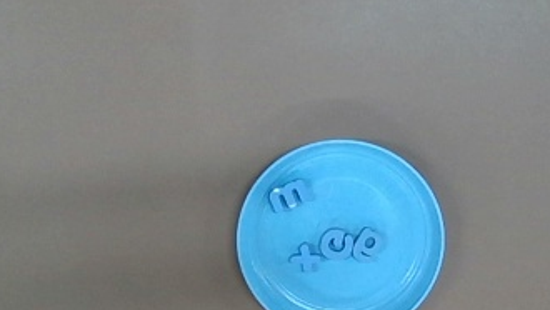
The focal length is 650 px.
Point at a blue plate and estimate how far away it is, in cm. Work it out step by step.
Pixel: (342, 224)
Opposite edges: (237, 240), (444, 240)
Size in the image = 444 - 237 = 207 px
True size ≈ 19.7 cm
Distance = focal length · true size / size in the image = 650 · 19.7 / 207 = 61.9 cm
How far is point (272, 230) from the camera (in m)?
0.635
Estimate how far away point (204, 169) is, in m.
0.633
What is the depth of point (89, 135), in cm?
63.1
